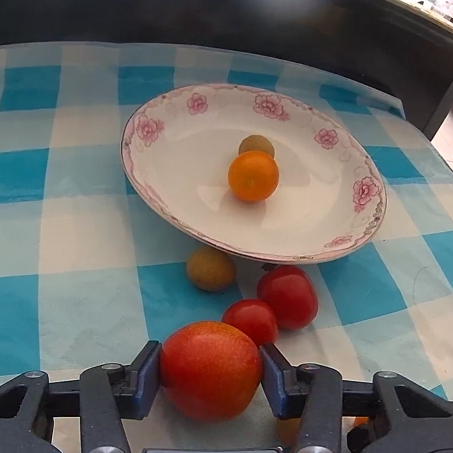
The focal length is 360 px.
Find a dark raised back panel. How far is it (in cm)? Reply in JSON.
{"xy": [166, 11], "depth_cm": 25.8}
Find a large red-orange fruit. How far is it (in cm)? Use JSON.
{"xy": [211, 370], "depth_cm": 12.6}
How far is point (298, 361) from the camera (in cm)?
18.1
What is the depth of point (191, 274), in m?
0.187
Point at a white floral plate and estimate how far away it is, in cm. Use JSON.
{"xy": [308, 238], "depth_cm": 21.8}
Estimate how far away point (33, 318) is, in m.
0.164
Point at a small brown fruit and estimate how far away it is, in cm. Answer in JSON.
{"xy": [256, 146], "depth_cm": 23.7}
